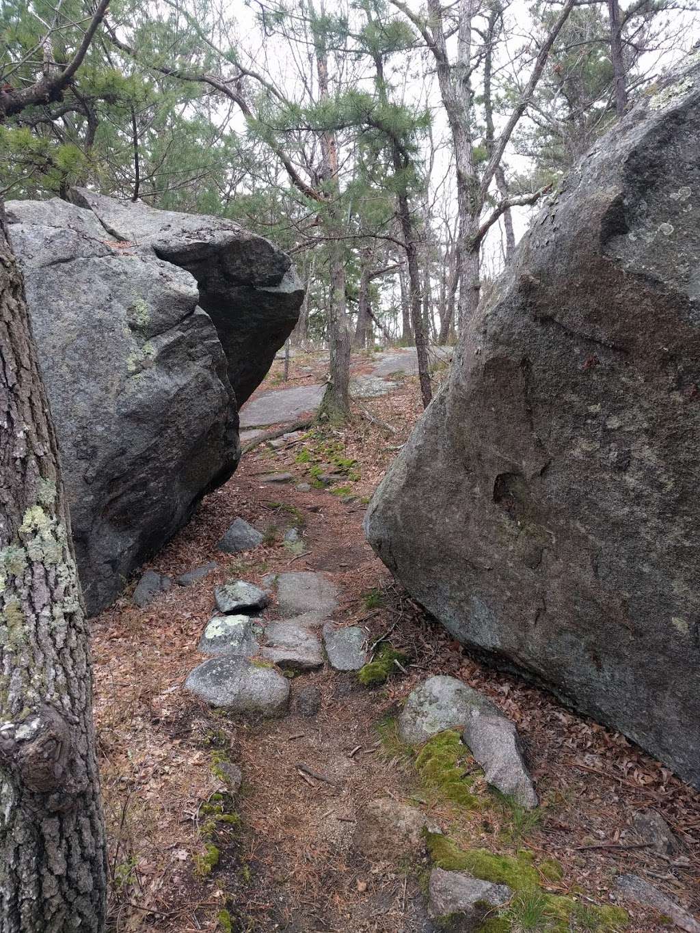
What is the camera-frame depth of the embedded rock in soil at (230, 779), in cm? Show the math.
Edge pixels: (218, 762), (238, 790)
True size parallel to the image plane ≈ 20.9 cm
Size in pixels = √((238 − 218)² + (790 − 762)²) = 34 px
Focal length ≈ 600 px
Depth = focal length × true size / size in pixels = 600 × 20.9 / 34 = 368.8 cm
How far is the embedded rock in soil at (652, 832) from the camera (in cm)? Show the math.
Edge pixels: (639, 811), (670, 855)
True size parallel to the image plane ≈ 28.8 cm
Size in pixels = √((670 − 639)² + (855 − 811)²) = 54 px
Depth = focal length × true size / size in pixels = 600 × 28.8 / 54 = 320.0 cm
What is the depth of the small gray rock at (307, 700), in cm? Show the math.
Edge pixels: (307, 684), (307, 717)
True size parallel to the image plane ≈ 23.9 cm
Size in pixels = 717 − 684 = 33 px
Depth = focal length × true size / size in pixels = 600 × 23.9 / 33 = 434.5 cm
